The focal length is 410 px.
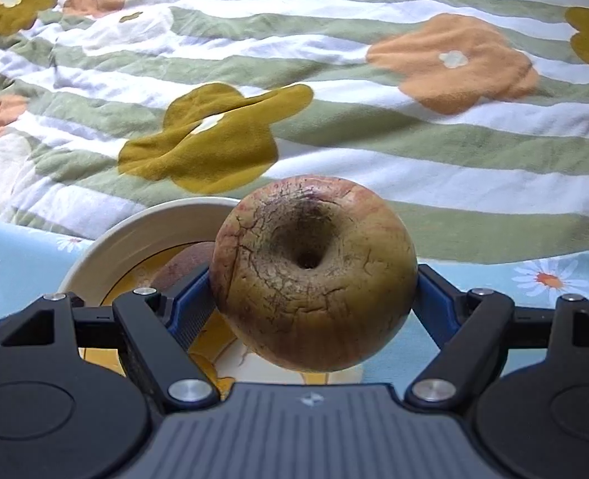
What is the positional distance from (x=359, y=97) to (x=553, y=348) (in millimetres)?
551

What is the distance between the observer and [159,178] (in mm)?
557

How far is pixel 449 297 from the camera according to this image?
0.102 metres

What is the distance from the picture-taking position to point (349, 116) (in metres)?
0.553

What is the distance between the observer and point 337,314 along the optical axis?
110 millimetres

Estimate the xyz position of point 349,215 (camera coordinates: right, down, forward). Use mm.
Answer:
(16, -7, 119)

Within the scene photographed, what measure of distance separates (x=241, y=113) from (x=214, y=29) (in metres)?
0.297

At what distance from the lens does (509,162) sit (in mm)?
500

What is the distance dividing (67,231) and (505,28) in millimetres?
836

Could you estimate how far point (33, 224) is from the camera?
22.23 inches

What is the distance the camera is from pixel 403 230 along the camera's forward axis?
12.1 cm

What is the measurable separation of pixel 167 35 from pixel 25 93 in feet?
1.218

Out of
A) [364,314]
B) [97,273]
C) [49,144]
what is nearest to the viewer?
[364,314]

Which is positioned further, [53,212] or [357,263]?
[53,212]

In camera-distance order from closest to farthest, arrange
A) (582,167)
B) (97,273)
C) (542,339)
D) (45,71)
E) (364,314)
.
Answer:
1. (542,339)
2. (364,314)
3. (97,273)
4. (582,167)
5. (45,71)

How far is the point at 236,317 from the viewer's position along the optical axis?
119 millimetres

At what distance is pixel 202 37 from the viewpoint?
0.743m

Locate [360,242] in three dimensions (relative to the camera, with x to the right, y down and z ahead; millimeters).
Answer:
(18, 1, 116)

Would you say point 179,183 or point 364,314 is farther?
point 179,183

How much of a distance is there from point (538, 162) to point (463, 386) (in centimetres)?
53.9

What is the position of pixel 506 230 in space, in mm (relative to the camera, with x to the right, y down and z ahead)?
(254, -4, 453)

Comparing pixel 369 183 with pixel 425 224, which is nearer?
pixel 425 224

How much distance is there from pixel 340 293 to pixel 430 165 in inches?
17.97
